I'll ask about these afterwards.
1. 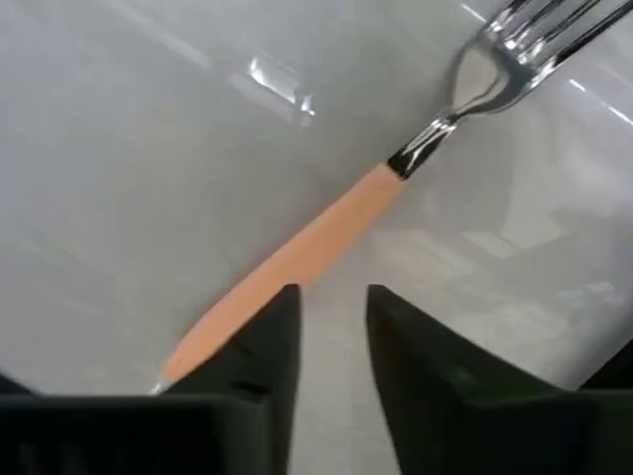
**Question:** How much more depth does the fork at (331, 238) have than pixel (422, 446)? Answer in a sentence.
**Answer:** Taking pixel (422, 446) as the reference, the fork at (331, 238) is farther away by 0.079 m.

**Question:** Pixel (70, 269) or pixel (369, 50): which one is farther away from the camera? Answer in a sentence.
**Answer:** In this photo, of pixel (70, 269) and pixel (369, 50), the more distant one is pixel (70, 269).

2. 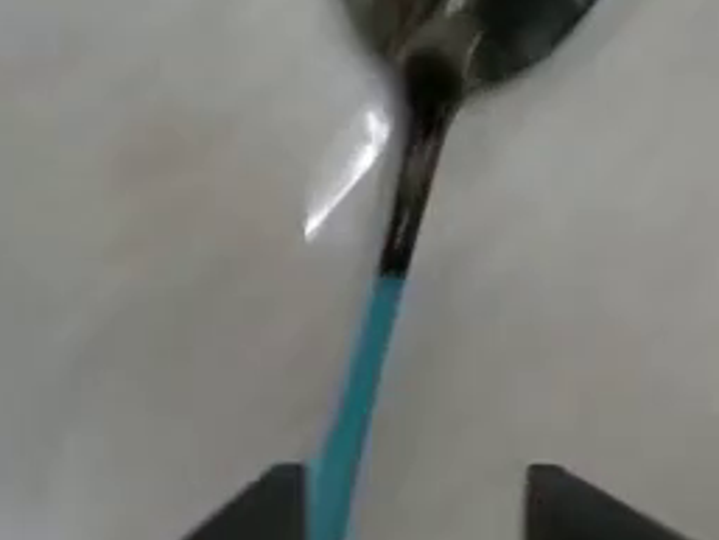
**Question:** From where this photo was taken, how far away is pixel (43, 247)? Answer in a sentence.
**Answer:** As far as I can tell, pixel (43, 247) is 0.149 m from the camera.

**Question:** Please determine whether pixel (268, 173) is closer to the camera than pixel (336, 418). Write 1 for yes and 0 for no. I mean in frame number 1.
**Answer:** 1

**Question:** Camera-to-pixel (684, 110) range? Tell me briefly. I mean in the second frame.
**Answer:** Measured from the camera, pixel (684, 110) is 0.159 m away.

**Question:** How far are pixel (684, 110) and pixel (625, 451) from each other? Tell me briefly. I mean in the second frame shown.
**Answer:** The straight-line distance between pixel (684, 110) and pixel (625, 451) is 0.062 m.

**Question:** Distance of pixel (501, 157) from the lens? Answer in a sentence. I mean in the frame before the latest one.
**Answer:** From where the picture was taken, pixel (501, 157) is about 0.141 m away.

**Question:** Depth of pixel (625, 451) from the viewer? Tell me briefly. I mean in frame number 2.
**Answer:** From the lens, pixel (625, 451) is about 0.169 m away.

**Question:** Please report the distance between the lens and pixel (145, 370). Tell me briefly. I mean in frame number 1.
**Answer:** The picture puts pixel (145, 370) at a depth of 0.186 m.

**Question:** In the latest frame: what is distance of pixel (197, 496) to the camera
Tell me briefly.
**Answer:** The depth of pixel (197, 496) is 0.160 m.

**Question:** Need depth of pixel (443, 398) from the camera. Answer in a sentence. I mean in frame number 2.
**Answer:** From where the picture was taken, pixel (443, 398) is about 0.163 m away.

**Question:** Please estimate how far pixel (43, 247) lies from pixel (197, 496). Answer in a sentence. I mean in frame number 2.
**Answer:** Pixel (197, 496) lies at a distance from pixel (43, 247) of about 0.051 m.

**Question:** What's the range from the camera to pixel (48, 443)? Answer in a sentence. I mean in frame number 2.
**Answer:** The distance from the camera to pixel (48, 443) comes out to 0.154 m.

